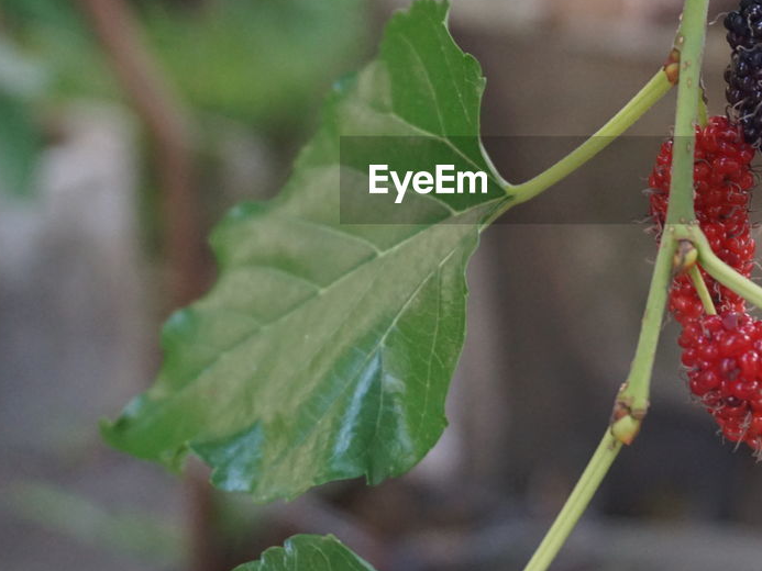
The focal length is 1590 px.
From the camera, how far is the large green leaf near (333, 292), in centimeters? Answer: 21.6 centimeters.
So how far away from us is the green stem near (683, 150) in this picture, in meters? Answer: 0.182 meters.
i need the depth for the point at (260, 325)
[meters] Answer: 0.220 meters.
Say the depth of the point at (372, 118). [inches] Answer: 8.5 inches.
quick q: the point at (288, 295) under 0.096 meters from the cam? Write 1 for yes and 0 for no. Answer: 0
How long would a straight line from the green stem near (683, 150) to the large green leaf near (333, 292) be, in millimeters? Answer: 59 millimeters.
